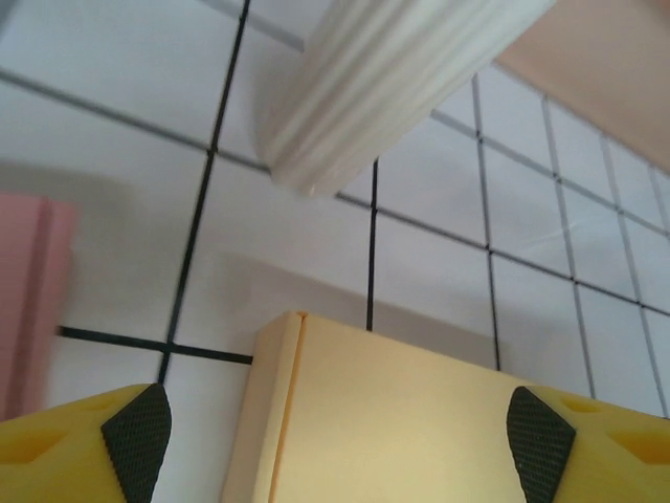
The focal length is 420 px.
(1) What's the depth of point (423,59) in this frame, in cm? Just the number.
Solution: 13.9
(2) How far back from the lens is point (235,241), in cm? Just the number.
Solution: 20.2
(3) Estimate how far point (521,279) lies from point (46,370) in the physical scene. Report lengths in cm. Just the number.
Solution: 29.0
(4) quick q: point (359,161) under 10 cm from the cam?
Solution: Nope
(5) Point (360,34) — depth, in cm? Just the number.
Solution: 14.3
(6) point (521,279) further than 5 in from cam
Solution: Yep
